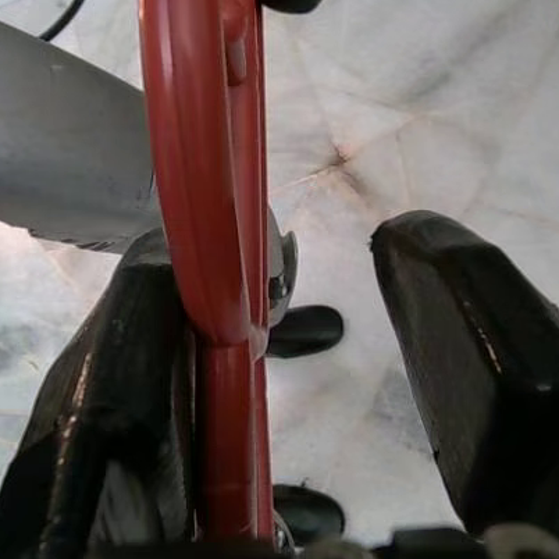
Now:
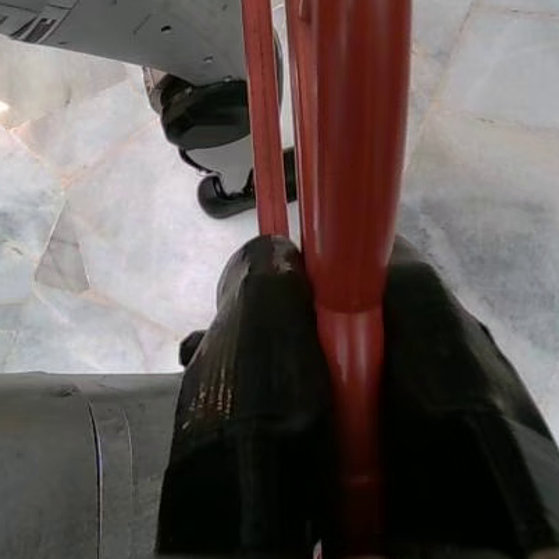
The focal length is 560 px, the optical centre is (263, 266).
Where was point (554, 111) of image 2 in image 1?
hidden
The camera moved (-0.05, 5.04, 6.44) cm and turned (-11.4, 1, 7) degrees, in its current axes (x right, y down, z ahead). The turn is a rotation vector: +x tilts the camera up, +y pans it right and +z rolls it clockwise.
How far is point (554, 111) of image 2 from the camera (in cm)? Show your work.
In image 1: hidden, so can't triangulate
Depth by eye ~ 68.7 cm
